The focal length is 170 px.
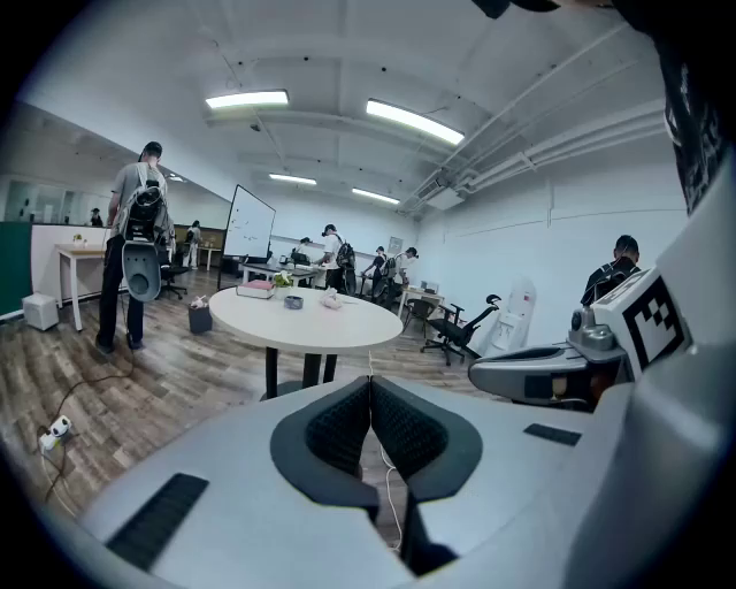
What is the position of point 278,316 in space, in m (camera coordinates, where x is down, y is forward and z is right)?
(0.089, 0.641, -0.353)

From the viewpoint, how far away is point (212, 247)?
4.515 metres

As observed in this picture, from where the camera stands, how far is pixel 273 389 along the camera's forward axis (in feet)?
3.479

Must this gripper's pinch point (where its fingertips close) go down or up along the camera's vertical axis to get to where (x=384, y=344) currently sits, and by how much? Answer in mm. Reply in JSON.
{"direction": "down", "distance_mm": 134}

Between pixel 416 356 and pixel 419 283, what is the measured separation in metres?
3.266

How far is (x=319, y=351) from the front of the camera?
0.485 m

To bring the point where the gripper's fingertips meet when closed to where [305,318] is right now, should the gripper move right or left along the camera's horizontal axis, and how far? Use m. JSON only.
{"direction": "left", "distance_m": 0.269}

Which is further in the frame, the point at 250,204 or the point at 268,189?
the point at 268,189

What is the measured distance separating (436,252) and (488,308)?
9.314 ft

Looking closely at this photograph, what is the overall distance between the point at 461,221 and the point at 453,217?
39.2 cm

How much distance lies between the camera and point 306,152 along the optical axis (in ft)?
11.298

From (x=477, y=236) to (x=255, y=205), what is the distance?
3.940 m

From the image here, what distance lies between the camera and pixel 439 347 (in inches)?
105.68

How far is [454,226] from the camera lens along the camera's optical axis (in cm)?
380.1

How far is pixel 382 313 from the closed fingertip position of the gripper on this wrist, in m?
0.984

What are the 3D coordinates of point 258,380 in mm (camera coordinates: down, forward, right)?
(695, 1191, -889)

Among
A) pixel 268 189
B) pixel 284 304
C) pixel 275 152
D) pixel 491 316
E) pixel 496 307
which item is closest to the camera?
pixel 284 304

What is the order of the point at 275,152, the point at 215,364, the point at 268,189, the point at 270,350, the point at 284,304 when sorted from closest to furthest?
the point at 284,304 < the point at 270,350 < the point at 215,364 < the point at 275,152 < the point at 268,189

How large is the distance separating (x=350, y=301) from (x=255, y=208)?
2335 mm

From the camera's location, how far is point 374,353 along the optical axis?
2142 mm

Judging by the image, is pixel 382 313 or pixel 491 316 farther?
pixel 491 316

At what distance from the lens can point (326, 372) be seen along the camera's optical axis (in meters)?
1.202

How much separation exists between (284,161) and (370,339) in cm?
529.7

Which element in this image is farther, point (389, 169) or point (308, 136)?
point (389, 169)

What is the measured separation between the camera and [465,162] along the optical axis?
2652mm

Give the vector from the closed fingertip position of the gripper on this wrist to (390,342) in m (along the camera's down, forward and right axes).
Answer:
(0.135, 0.559, 0.079)

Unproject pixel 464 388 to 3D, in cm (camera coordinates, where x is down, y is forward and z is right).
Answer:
(103.0, 163.7, 104.9)
